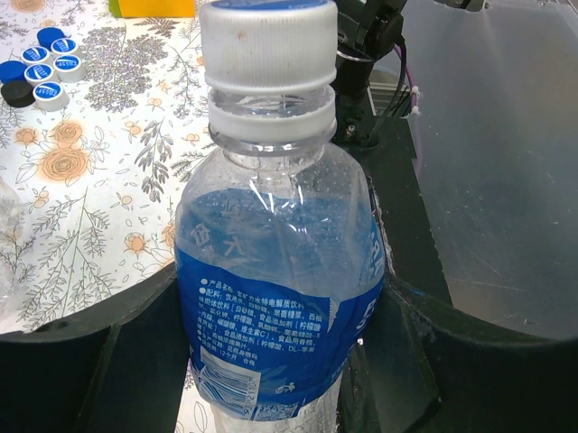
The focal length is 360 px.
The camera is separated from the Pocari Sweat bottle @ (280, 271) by 9.1 cm.
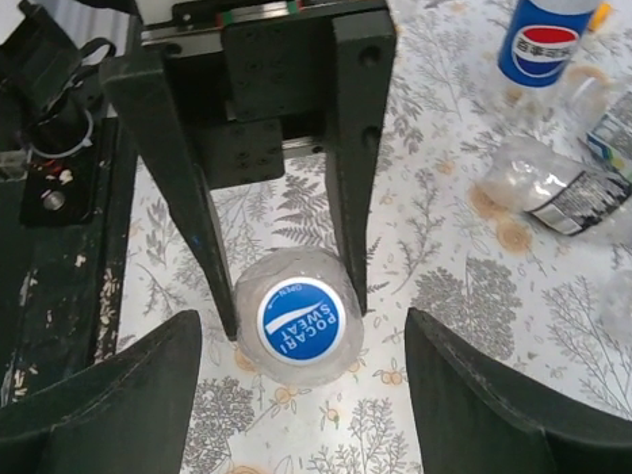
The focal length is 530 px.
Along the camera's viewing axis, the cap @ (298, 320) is 16.9 cm out.
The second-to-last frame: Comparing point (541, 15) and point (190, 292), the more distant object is point (541, 15).
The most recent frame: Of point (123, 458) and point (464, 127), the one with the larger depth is point (464, 127).
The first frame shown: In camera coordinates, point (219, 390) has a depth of 11.6 cm.
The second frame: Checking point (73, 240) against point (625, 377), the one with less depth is point (625, 377).
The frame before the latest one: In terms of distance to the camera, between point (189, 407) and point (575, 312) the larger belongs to point (575, 312).
